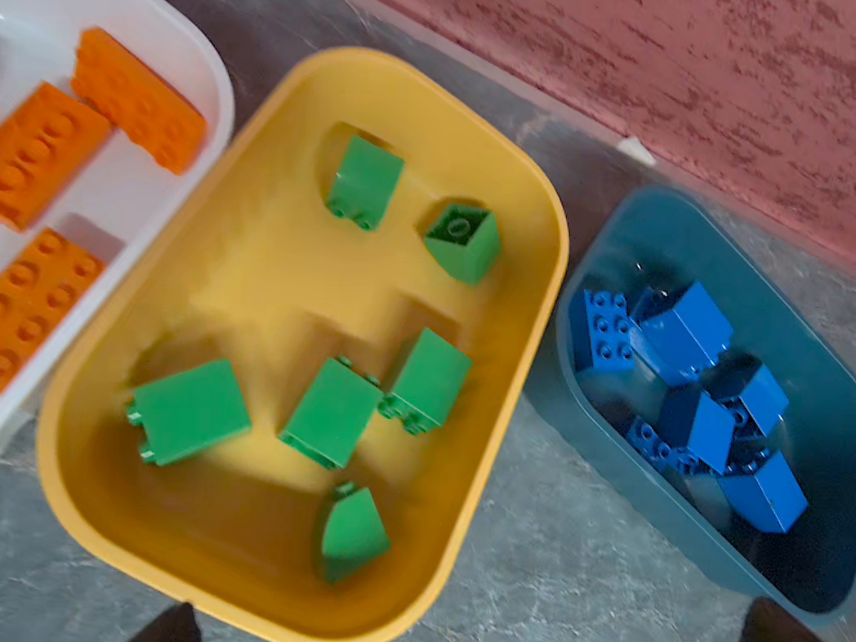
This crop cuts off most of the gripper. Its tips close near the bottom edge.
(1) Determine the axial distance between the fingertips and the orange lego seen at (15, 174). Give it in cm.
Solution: 19.0 cm
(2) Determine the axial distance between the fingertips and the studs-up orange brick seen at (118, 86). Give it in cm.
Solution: 22.1 cm
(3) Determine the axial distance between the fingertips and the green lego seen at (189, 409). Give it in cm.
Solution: 13.2 cm
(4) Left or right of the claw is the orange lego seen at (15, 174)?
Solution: left
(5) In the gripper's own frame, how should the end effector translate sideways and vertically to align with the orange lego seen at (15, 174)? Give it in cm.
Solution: 20.2 cm left, 3.1 cm up
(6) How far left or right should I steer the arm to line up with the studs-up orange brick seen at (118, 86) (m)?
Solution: 0.163 m left
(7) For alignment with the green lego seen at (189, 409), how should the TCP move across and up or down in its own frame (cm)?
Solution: 11.5 cm left, 4.8 cm down
